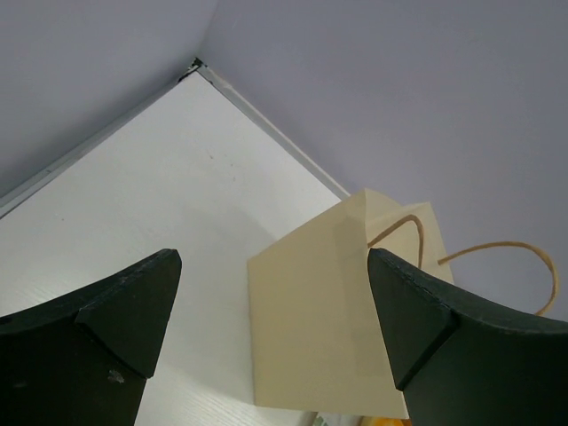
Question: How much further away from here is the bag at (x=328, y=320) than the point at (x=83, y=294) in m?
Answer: Roughly 0.265 meters farther from the camera.

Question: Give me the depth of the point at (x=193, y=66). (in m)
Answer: I'd say 0.667 meters.

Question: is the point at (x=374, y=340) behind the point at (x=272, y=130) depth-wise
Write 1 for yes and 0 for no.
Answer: 0

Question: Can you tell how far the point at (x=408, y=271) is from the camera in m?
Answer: Somewhere near 0.114 meters.

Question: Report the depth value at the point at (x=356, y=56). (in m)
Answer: Approximately 0.541 meters.

